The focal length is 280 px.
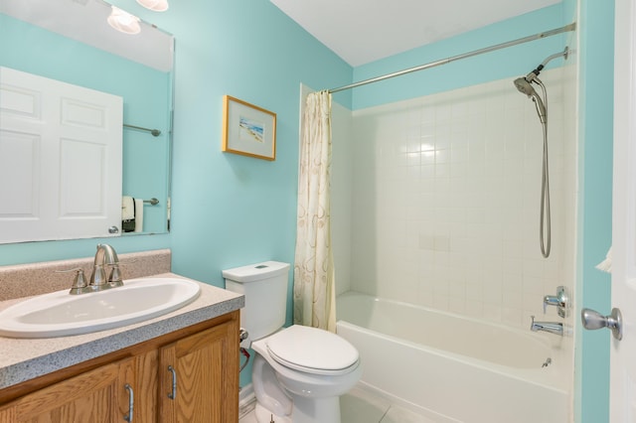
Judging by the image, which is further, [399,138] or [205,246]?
[399,138]

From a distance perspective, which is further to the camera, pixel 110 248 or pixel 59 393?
pixel 110 248

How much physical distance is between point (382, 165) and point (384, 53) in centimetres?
93

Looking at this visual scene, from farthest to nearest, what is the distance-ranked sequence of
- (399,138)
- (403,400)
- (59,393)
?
(399,138), (403,400), (59,393)

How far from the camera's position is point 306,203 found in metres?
1.93

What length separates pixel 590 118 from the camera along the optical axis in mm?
919

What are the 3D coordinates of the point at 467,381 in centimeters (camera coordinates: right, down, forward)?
(77, 88, 143)

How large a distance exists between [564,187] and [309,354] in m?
1.71

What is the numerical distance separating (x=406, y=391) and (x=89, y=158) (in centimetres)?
195

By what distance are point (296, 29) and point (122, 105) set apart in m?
1.34

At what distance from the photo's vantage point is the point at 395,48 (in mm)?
2254

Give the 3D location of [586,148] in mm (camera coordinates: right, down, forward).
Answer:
(890, -209, 919)

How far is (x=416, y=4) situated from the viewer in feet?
5.77

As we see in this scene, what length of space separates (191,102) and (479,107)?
192cm

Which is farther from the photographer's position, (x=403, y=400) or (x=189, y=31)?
(x=403, y=400)

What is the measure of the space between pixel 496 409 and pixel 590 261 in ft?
3.01

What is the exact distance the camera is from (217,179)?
1.48 m

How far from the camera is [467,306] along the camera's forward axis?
2.06 metres

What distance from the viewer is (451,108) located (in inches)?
83.4

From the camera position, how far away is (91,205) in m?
1.08

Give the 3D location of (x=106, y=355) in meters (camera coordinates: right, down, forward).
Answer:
(-0.51, 0.35, 0.67)

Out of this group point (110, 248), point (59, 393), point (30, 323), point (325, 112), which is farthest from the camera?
point (325, 112)

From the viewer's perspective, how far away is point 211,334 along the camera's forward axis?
34.9 inches
